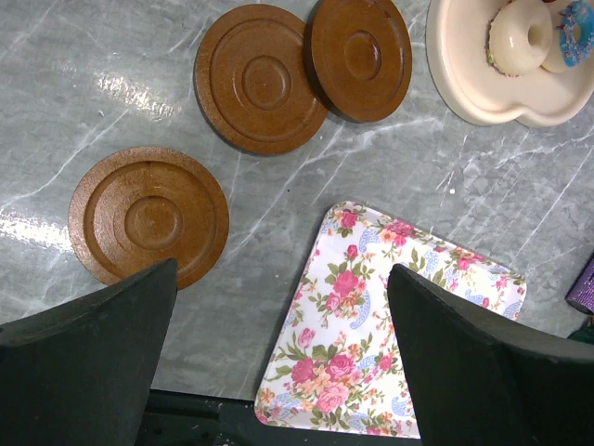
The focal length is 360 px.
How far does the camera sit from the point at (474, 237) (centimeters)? 40.9 cm.
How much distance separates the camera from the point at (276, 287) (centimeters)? 32.2 cm.
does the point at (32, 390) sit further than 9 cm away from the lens No.
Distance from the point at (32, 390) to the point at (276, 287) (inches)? 10.1 in.
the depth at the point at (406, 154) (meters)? 0.353 m.
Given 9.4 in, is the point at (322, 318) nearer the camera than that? No.
